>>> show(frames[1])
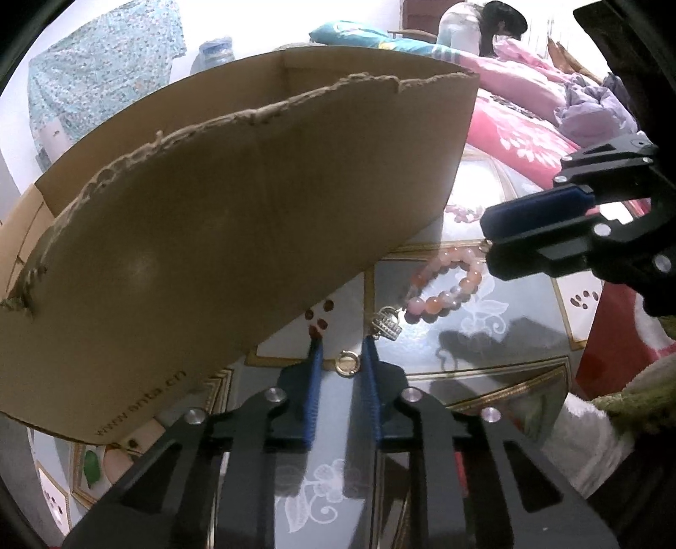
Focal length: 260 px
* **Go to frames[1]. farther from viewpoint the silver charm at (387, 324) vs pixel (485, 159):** pixel (485, 159)
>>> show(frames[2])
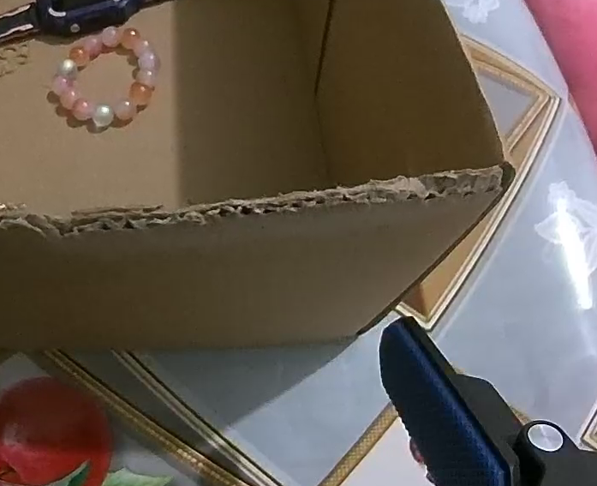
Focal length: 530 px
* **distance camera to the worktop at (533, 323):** 191mm
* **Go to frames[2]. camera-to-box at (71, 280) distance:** 102mm
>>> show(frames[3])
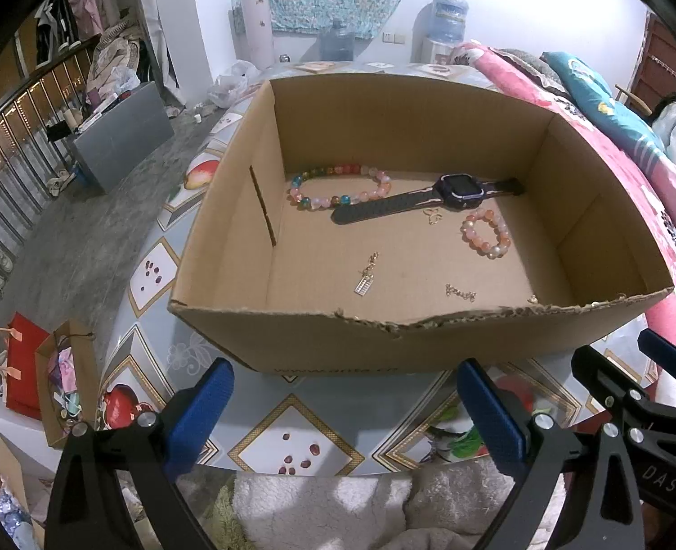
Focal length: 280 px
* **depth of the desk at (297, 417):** 165mm
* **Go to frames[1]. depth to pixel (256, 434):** 62mm
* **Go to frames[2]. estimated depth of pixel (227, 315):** 137mm
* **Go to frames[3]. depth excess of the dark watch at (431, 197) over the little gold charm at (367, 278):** 41mm
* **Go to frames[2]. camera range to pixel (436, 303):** 194mm
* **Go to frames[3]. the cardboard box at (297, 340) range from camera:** 104mm
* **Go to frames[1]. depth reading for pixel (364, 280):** 152mm
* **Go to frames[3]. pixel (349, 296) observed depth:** 210mm
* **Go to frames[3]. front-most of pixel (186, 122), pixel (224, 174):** pixel (224, 174)
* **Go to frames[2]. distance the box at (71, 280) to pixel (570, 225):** 192mm
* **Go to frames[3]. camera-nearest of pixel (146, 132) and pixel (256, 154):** pixel (256, 154)
